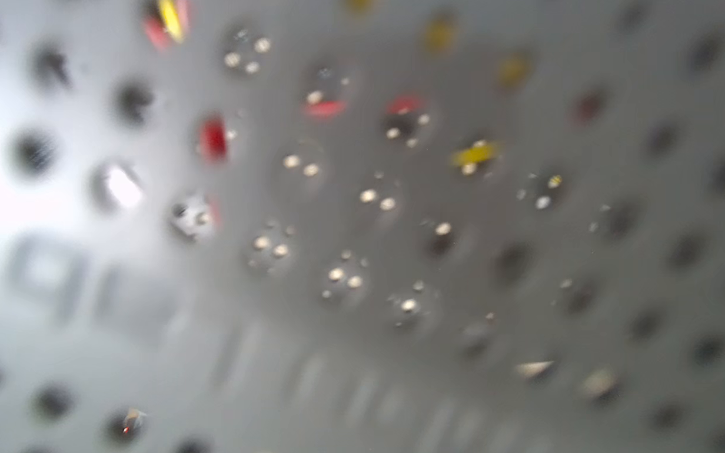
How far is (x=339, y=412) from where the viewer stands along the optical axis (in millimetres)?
75

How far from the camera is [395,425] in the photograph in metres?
0.075

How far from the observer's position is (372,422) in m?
0.075

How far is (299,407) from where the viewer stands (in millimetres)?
75

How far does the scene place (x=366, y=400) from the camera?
0.075 meters
